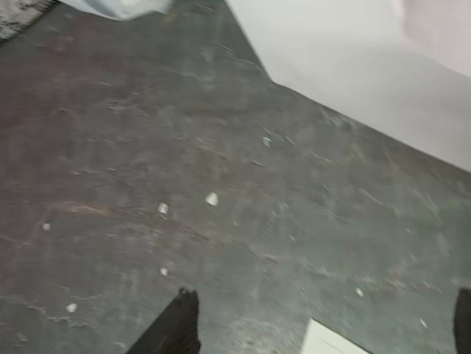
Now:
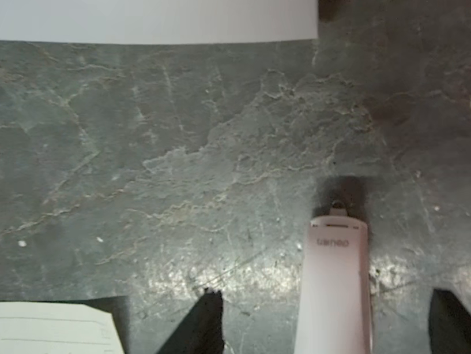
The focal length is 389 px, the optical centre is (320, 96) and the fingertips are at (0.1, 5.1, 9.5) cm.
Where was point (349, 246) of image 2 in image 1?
out of view
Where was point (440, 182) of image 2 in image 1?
out of view
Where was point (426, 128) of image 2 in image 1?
out of view
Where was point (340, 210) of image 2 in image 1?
out of view
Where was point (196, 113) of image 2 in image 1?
out of view
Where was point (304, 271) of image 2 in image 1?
out of view
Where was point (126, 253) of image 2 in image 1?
[442, 346]
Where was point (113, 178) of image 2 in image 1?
[453, 281]
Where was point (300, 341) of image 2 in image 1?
out of view
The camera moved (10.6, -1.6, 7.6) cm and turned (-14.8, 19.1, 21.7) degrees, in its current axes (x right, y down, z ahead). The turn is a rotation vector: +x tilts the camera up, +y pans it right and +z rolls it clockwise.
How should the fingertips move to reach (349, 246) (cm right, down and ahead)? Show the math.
Same point in image 1: out of view, so can't triangulate
Estimated depth ≈ 13.4 cm
Right of the camera ≈ 1.0 cm
Down from the camera ≈ 4.8 cm
Offset = (right, down, depth) - fingertips = (1.0, 4.8, 13.4) - (0.1, 5.1, 9.5) = (0.9, -0.3, 3.9) cm
Between the fingers? no
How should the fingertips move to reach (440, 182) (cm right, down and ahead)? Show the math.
Same point in image 1: out of view, so can't triangulate
Estimated depth ≈ 15.1 cm
Right of the camera ≈ 4.6 cm
Down from the camera ≈ 3.1 cm
Offset = (right, down, depth) - fingertips = (4.6, 3.1, 15.1) - (0.1, 5.1, 9.5) = (4.5, -2.0, 5.6) cm
Between the fingers? no
